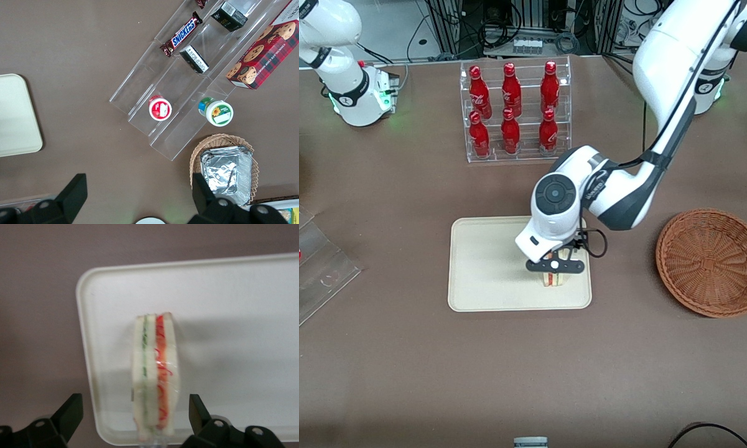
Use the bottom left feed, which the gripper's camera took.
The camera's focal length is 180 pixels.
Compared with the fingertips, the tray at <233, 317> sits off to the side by 12cm to the right.
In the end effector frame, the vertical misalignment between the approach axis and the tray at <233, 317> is 7cm up.
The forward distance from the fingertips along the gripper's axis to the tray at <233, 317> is 9cm.
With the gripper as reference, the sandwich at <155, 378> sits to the right.
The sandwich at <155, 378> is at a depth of 17cm.
